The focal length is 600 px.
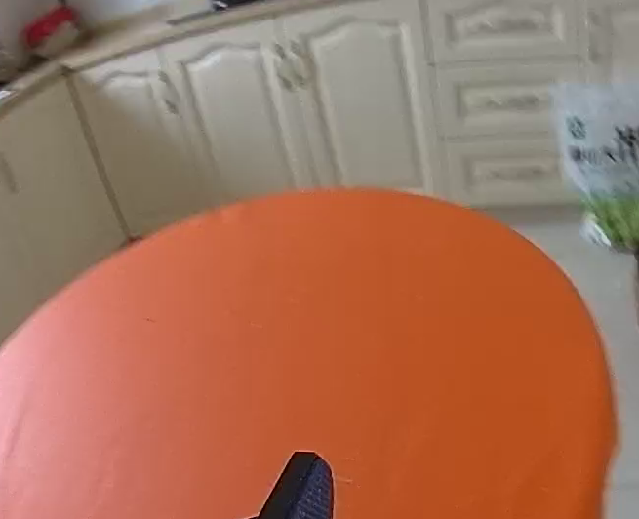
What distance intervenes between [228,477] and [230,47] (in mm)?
1589

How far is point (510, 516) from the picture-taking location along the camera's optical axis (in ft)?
0.793

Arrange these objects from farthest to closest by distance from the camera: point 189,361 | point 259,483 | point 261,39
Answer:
1. point 261,39
2. point 189,361
3. point 259,483

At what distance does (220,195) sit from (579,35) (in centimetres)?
120.7

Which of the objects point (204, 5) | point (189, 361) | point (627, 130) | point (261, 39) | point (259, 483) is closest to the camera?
point (259, 483)

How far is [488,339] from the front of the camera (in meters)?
0.342

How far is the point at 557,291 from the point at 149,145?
1.823 m

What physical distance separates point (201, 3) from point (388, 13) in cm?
82.8

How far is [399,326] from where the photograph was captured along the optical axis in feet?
1.222

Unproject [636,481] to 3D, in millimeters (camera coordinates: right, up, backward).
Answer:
(564, -409, -953)

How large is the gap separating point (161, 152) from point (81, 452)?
5.711ft

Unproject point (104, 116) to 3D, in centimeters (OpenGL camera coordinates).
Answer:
(-75.8, 48.5, -197.4)

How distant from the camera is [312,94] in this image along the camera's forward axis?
171.5 cm

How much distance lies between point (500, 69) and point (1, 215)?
1492 mm

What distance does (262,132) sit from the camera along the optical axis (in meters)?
1.832

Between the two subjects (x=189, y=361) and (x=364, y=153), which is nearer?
(x=189, y=361)

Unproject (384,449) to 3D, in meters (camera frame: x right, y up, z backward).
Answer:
(0.031, -0.095, -0.296)

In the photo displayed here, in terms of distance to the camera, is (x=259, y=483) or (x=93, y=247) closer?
(x=259, y=483)

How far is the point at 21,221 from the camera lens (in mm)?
1756

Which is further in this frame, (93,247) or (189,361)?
(93,247)

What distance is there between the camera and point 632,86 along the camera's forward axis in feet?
4.423

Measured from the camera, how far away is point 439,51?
153.1 centimetres

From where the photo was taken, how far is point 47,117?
6.058ft
